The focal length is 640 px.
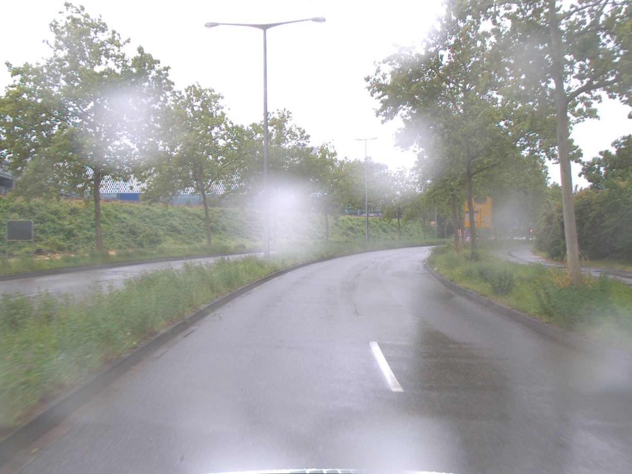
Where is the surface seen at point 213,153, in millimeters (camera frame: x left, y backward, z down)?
(7441, -45896, -5727)

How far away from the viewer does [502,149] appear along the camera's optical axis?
2468 cm

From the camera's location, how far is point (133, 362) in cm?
731

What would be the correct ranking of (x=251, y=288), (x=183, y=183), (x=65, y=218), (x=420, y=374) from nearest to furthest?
(x=420, y=374) → (x=251, y=288) → (x=183, y=183) → (x=65, y=218)

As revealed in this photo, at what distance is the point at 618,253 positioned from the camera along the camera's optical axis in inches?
1174

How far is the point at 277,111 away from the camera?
6218cm

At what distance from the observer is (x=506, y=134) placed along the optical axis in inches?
976

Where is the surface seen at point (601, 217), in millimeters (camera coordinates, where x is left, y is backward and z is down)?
(-14667, -33005, -971)

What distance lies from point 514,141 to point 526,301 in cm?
1438

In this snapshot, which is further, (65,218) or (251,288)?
(65,218)

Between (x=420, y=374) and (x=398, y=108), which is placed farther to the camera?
(x=398, y=108)

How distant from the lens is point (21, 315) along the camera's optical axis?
26.7ft

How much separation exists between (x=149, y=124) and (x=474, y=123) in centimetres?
1629

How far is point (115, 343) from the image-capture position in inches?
268

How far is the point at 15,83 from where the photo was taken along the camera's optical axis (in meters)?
31.0

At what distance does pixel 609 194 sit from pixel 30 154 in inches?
1088

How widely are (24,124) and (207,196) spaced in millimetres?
19997

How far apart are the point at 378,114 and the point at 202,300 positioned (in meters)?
17.8

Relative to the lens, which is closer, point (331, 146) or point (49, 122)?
point (49, 122)

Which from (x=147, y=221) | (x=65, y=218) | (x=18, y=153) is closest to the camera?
(x=18, y=153)

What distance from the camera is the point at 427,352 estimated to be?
8.78 m

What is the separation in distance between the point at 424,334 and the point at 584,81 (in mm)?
11195

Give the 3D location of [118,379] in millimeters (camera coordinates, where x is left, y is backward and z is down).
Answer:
(2037, -6553, 1402)
